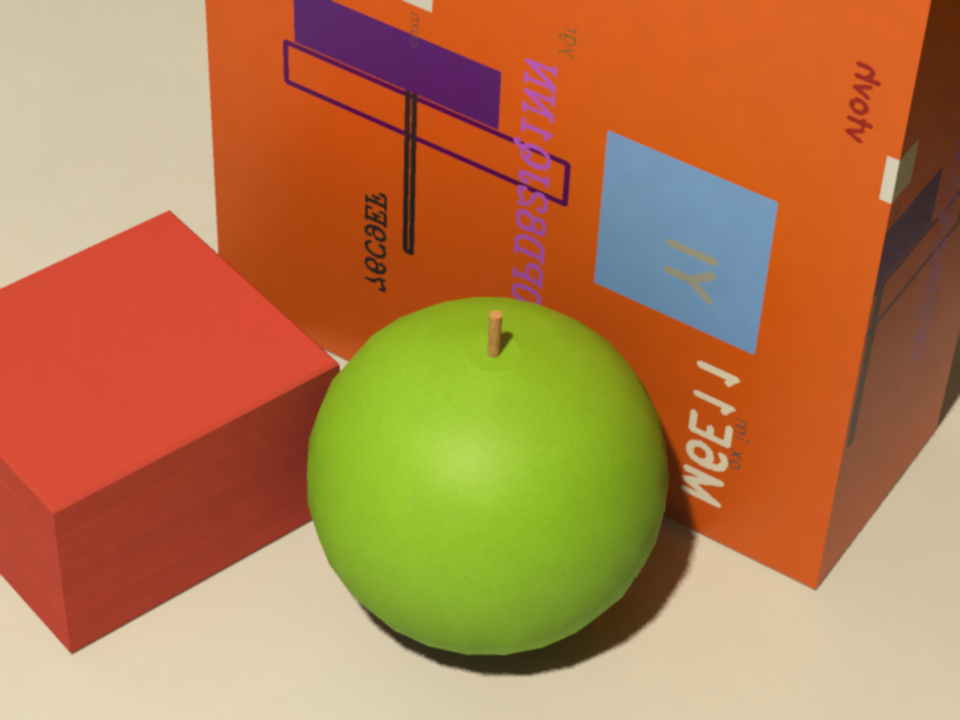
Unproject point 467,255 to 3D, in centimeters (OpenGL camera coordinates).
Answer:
(-0.3, 2.2, -52.1)

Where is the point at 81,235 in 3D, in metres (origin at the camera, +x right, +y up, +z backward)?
(-0.098, 0.031, -0.596)

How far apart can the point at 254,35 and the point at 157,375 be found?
77 mm

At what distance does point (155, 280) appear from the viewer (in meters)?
0.520

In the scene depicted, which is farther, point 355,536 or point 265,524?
point 265,524

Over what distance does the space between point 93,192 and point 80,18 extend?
0.075m

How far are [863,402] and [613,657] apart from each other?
0.075 metres

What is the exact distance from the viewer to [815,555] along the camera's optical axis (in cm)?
51.3

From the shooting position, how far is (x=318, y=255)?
0.550m

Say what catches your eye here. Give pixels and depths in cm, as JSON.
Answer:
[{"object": "box", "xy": [146, 426], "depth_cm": 48.8}]

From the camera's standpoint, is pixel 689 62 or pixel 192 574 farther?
pixel 192 574

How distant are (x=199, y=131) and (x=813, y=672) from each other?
0.226 meters

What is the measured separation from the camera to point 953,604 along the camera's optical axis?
51.9cm

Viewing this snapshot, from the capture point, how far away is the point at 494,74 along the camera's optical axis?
0.485 m

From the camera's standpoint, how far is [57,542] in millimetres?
476

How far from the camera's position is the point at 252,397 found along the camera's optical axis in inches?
19.49

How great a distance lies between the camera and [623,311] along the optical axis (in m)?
0.503

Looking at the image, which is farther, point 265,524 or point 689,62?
point 265,524
